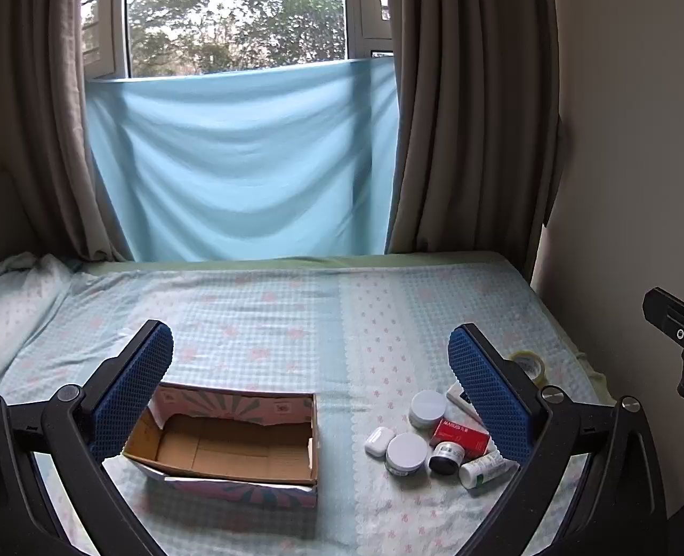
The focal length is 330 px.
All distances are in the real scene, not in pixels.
Euclidean pixel (207, 44)–pixel (171, 215): 67.6 cm
distance from camera to pixel (265, 225): 119.3 cm
blue cloth position in the image: (237, 172)
